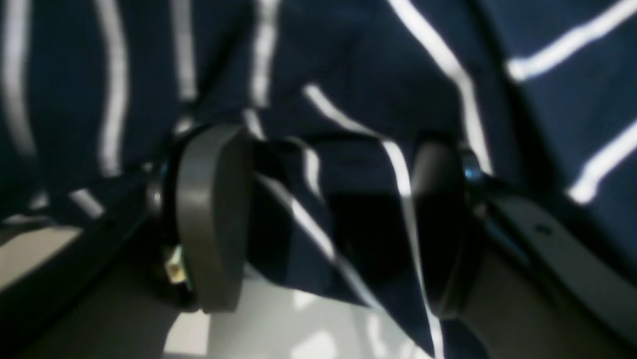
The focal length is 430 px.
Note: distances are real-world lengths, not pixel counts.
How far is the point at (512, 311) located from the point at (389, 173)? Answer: around 6.5 cm
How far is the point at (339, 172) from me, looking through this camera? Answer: around 13.9 cm
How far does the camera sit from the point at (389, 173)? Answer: around 13.4 cm
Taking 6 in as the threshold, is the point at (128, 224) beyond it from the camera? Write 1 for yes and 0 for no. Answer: 0
